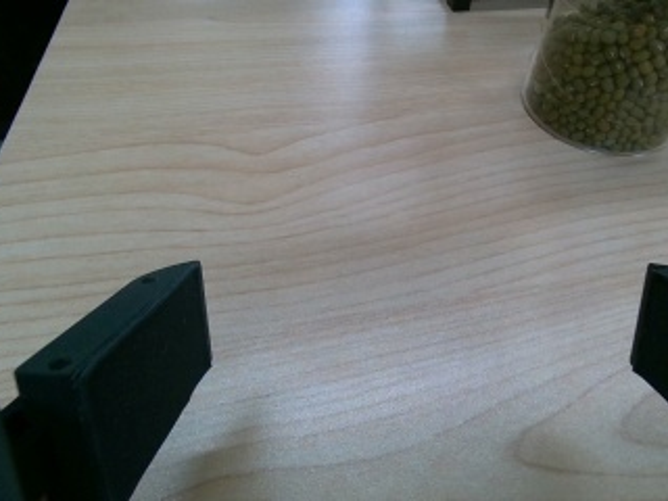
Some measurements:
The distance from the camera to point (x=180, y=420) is 113 millimeters.
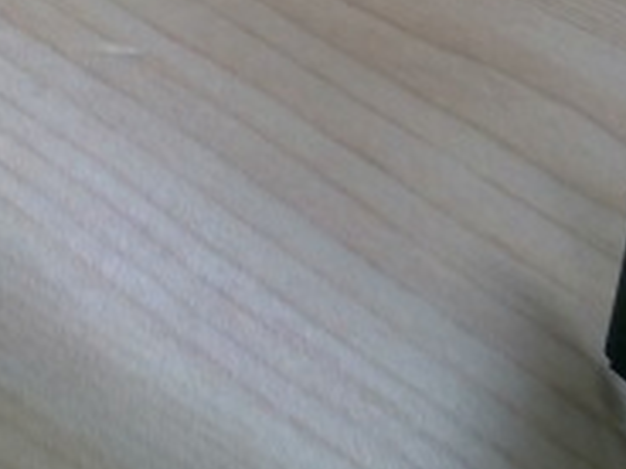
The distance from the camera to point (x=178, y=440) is 94 millimeters.
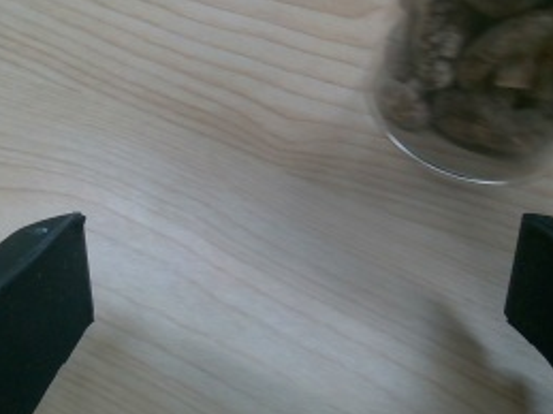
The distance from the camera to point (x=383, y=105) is 135 millimeters.
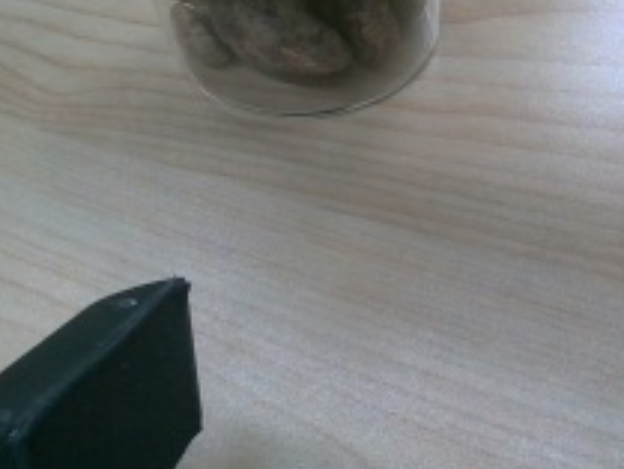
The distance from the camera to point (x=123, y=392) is 72 millimeters.
